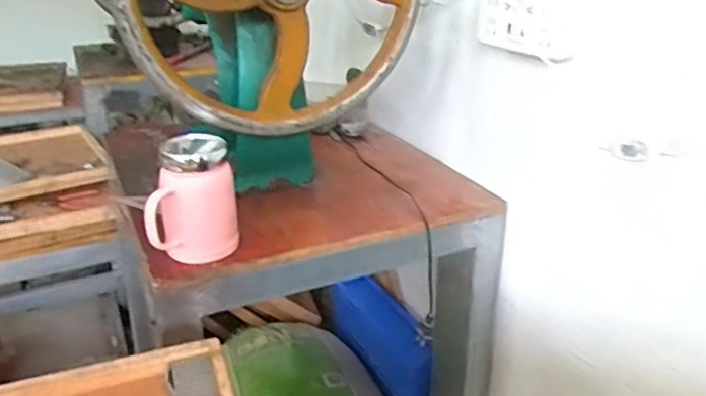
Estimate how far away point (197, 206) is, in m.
0.707
